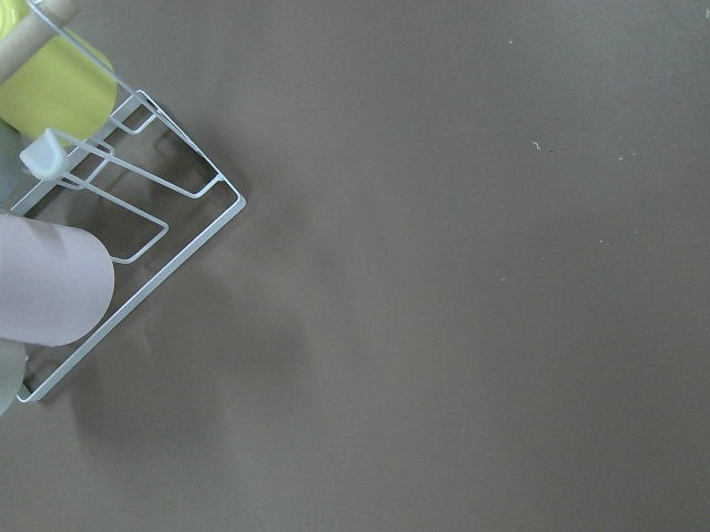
the surface at <103, 28> distance from lens ... 448 millimetres
the surface at <21, 255> distance from lens ... 263 millimetres
the surface at <293, 121> distance from lens ... 414 millimetres
